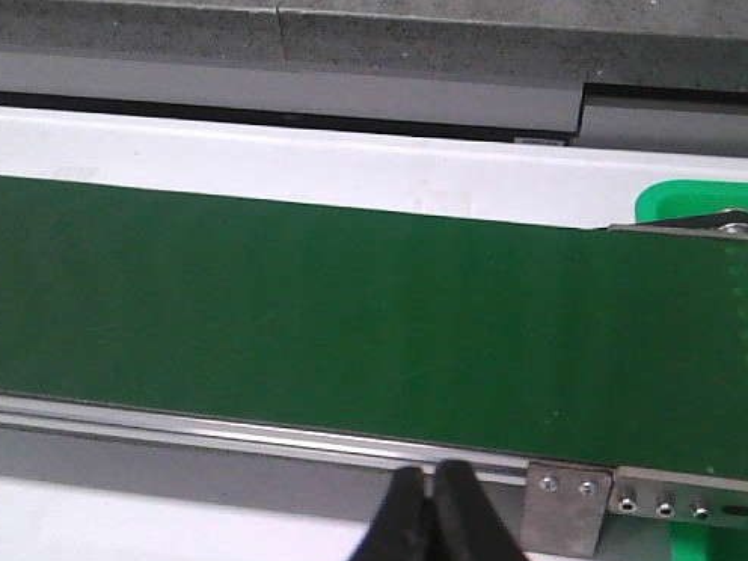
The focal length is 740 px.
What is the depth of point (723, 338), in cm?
33.8
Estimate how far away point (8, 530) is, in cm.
34.8
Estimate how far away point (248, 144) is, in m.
0.574
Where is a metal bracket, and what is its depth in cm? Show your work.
Position in the image: (564, 498)
Edge pixels: (524, 505), (604, 514)
Apparent span = sqrt((604 - 524)^2 + (514 - 505)^2) = 81 px
Actual span: about 3.2 cm
Distance = focal length * actual span / apparent span = 740 * 3.2 / 81 = 29.2 cm
